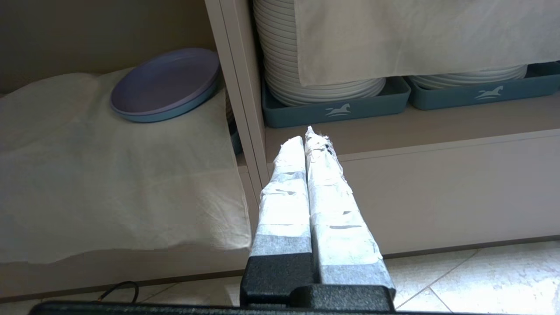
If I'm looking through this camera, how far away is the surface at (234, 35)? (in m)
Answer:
0.309 m
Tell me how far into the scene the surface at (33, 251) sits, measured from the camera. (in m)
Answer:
0.505 m
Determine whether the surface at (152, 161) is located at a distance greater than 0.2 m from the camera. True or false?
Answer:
True
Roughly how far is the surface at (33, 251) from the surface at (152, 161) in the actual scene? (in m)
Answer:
0.307 m
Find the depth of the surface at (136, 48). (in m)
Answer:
0.626 m
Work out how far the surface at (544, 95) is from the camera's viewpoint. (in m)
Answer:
0.491 m
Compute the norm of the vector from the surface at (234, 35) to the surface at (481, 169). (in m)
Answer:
0.462 m
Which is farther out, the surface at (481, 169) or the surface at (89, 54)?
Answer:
The surface at (89, 54)
